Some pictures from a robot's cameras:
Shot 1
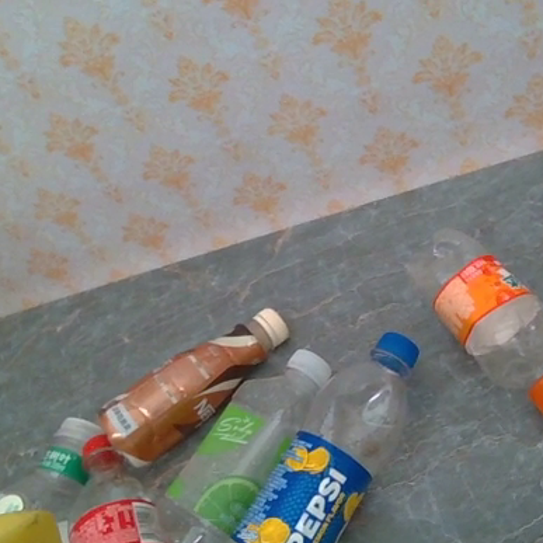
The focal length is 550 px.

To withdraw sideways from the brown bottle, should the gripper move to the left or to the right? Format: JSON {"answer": "right"}
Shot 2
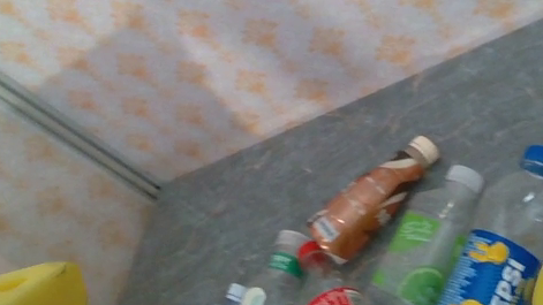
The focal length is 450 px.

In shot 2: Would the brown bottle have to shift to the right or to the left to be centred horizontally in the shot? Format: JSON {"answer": "left"}
